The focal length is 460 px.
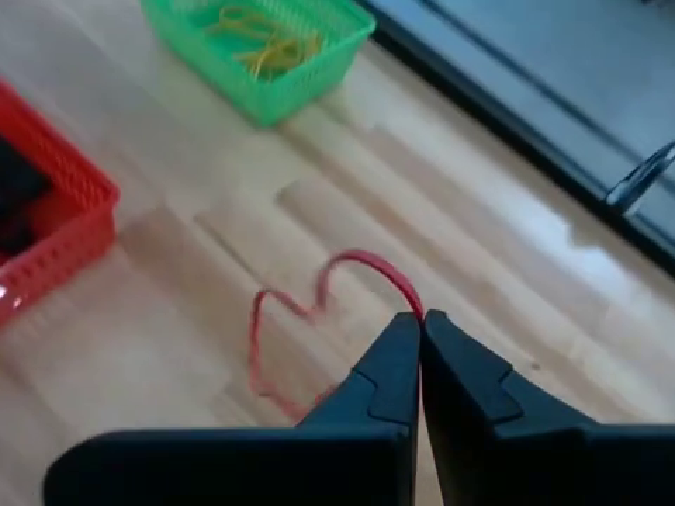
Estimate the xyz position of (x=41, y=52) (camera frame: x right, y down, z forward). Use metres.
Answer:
(-0.213, -0.145, 0.349)

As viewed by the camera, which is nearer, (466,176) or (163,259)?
(163,259)

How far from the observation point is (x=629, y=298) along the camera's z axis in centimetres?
32.9

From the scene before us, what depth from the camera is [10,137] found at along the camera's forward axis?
0.978 feet

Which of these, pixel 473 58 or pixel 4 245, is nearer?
pixel 4 245

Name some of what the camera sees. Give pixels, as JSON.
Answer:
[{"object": "red rubber band", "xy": [291, 316]}]

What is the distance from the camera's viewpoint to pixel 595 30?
2.000m

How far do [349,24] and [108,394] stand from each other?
11.59 inches

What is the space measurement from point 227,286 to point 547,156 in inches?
10.58

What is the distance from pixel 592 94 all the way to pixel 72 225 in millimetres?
2052

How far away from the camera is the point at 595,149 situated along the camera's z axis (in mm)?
1647

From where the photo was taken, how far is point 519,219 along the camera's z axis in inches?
13.64

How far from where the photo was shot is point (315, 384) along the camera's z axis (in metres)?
0.271

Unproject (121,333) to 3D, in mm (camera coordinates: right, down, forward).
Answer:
(-121, 46, 270)

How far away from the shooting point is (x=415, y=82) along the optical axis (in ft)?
1.298

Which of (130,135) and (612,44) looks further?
(612,44)

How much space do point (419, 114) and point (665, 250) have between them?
0.225m

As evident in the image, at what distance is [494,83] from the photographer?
1.724 metres
